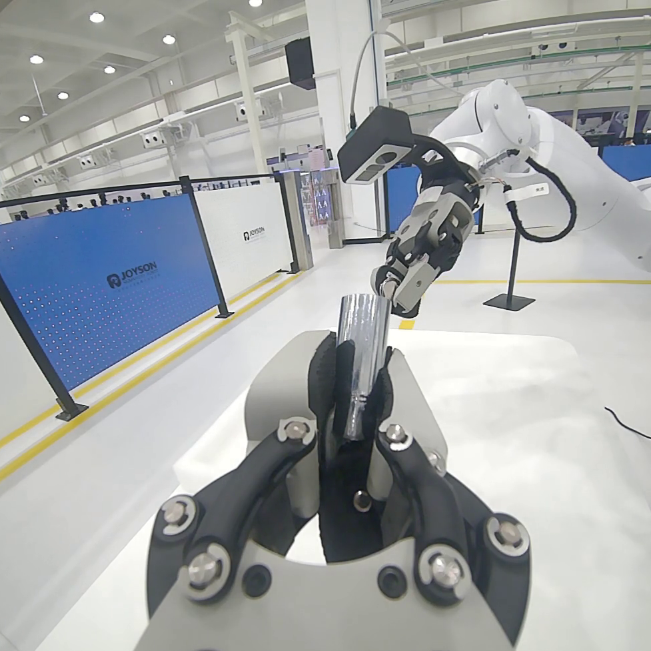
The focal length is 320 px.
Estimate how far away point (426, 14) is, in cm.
455.5
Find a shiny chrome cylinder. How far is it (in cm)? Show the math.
Position in the image: (363, 321)
Edge pixels: (351, 439), (367, 293)
Apparent span = sqrt((367 - 351)^2 + (439 - 293)^2) = 147 px
Real span: about 5.2 cm
Depth = focal length * real span / apparent span = 320 * 5.2 / 147 = 11.3 cm
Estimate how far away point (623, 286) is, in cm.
242.5
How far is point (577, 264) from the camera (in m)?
3.00
